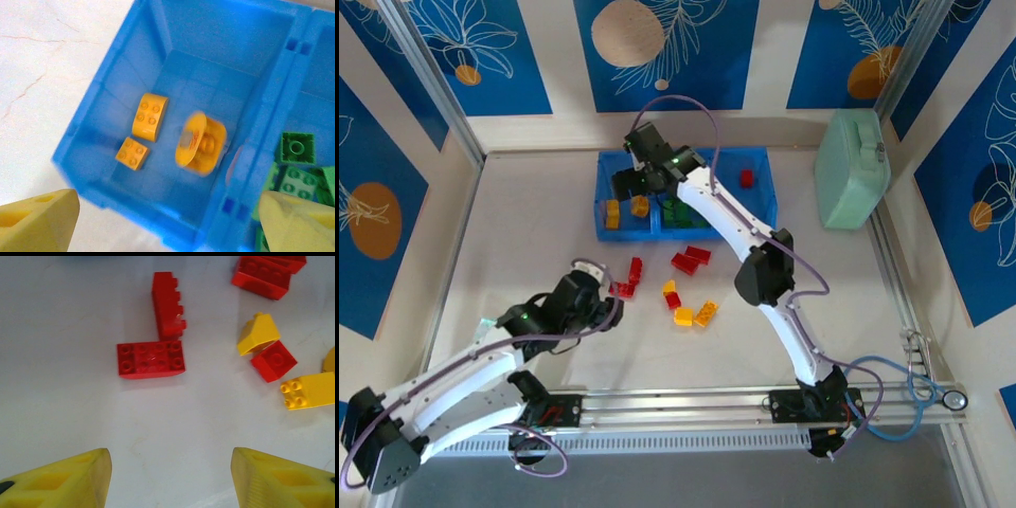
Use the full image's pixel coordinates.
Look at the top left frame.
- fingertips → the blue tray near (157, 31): 0.205 m
